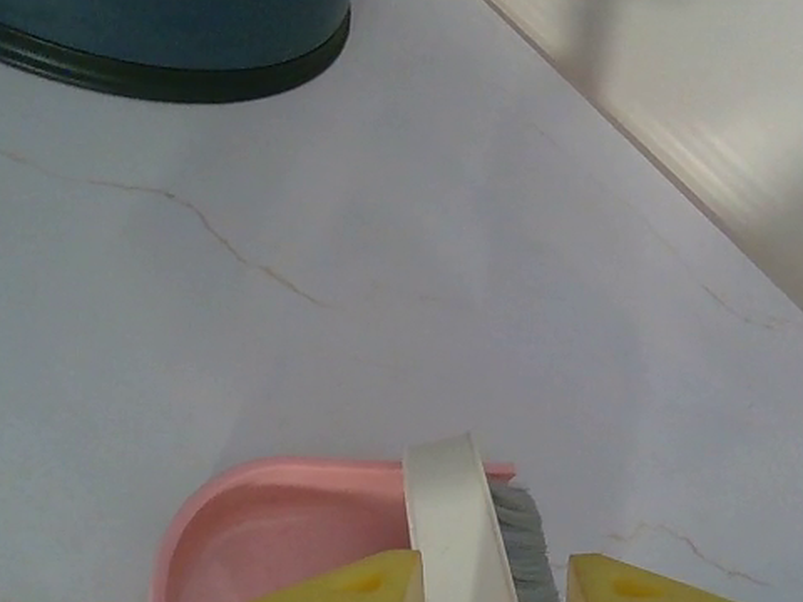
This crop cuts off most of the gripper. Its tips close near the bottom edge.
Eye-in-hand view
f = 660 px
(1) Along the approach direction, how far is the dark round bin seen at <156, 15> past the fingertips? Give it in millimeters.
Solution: 204 millimeters
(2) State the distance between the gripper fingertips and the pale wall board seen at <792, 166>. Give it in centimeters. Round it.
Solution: 41 centimeters
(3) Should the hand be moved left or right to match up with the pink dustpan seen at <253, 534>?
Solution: Left
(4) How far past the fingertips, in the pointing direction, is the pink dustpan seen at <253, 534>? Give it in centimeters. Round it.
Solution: 8 centimeters
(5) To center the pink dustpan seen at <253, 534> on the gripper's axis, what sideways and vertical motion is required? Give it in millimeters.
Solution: Left 73 millimeters / down 67 millimeters
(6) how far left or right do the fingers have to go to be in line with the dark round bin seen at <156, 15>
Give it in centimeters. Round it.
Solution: Left 13 centimeters
